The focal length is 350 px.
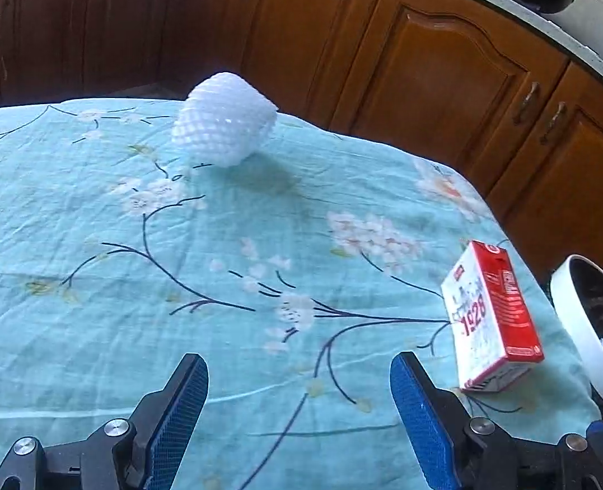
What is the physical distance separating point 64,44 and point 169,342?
1345 millimetres

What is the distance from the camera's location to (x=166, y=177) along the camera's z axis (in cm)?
23.7

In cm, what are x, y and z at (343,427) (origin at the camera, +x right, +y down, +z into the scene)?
(2.0, 8.5, 14.6)

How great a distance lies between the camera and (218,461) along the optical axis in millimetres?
120

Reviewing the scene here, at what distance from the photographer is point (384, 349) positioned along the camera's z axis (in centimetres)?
18.5

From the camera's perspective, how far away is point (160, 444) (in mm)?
68

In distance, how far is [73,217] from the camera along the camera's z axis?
0.609 feet

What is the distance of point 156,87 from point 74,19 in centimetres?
51.2

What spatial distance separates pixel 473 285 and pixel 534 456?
0.473 ft

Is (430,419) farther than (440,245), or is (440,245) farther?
(440,245)

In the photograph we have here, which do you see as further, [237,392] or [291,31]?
[291,31]

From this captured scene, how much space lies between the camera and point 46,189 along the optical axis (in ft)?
0.635

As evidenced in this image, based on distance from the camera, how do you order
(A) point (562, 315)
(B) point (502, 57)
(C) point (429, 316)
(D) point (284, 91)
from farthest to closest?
(D) point (284, 91)
(B) point (502, 57)
(A) point (562, 315)
(C) point (429, 316)

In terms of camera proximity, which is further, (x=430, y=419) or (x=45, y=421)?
(x=45, y=421)

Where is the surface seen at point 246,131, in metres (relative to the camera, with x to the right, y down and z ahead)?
(-0.038, -0.080, 0.233)

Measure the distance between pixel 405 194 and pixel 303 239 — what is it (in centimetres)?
13.5

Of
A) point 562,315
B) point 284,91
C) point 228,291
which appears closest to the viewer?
point 228,291

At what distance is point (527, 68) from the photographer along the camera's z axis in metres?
0.541

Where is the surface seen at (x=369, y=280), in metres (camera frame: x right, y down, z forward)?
(0.044, 0.022, 0.220)

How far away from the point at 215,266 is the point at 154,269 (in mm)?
35

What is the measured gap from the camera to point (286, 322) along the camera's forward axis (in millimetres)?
180

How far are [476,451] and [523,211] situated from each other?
78.9 centimetres

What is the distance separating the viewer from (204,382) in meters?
0.108
